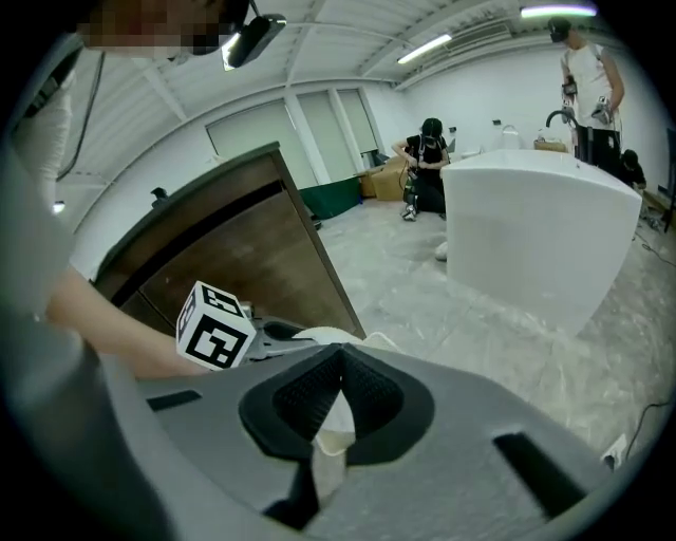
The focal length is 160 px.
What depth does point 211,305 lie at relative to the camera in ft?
0.47

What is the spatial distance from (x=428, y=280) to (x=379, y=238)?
2.394 feet

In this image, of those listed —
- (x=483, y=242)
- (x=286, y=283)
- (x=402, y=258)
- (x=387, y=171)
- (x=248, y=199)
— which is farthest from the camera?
(x=387, y=171)

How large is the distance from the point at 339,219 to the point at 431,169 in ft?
4.97

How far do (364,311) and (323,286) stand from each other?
20.68 inches

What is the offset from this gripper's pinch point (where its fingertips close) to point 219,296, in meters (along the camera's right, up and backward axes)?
(-0.149, 0.015, -0.073)

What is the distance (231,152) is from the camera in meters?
2.23

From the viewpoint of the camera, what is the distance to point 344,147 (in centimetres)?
315.3

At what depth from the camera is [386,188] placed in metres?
2.38

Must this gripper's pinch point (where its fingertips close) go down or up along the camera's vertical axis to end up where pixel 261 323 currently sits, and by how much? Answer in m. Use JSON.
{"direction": "down", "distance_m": 0.038}

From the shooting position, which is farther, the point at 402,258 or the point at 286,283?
the point at 402,258

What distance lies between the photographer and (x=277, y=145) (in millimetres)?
237

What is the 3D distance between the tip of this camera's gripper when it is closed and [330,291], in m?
0.30

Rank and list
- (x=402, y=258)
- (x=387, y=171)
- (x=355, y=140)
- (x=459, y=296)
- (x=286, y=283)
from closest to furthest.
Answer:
(x=286, y=283) → (x=459, y=296) → (x=402, y=258) → (x=387, y=171) → (x=355, y=140)

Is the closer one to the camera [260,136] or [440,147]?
[440,147]

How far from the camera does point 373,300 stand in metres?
0.89

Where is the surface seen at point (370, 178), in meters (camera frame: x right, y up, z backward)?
(0.567, 1.631, -2.712)

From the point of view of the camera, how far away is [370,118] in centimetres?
304.9

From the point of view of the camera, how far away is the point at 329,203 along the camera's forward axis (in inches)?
103.35

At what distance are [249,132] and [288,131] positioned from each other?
757mm

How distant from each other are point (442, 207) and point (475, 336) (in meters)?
1.40

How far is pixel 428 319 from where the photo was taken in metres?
0.67

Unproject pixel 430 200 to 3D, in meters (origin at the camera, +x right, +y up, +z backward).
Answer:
(0.965, 0.706, -1.503)

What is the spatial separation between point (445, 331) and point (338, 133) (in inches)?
159.40

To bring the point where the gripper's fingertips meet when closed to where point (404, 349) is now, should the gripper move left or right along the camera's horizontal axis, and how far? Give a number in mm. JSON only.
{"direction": "right", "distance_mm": 279}

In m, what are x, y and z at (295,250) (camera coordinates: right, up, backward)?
(-0.093, 0.034, -0.333)

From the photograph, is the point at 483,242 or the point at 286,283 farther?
the point at 483,242
